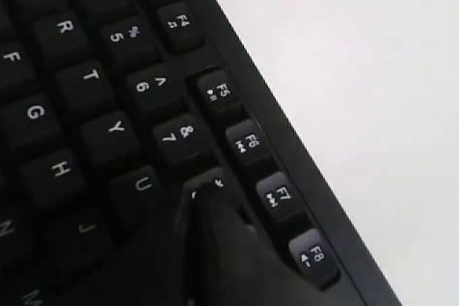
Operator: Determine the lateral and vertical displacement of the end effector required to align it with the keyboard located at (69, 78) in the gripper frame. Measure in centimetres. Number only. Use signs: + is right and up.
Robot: -3.6, +3.2
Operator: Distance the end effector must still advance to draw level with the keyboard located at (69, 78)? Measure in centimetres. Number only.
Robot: 3.8
